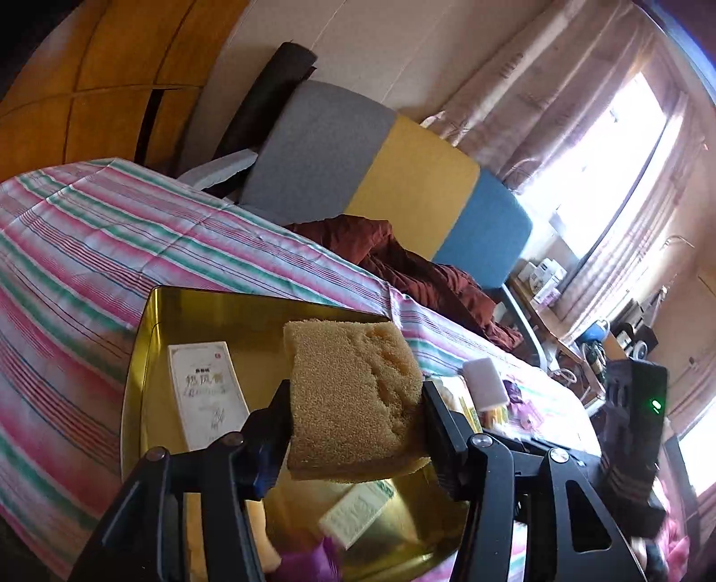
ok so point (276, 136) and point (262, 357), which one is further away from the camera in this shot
point (276, 136)
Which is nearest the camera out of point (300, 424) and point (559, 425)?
point (300, 424)
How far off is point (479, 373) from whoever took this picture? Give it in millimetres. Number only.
419
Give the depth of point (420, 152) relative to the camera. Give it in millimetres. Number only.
838
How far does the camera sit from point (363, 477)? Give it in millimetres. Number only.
93
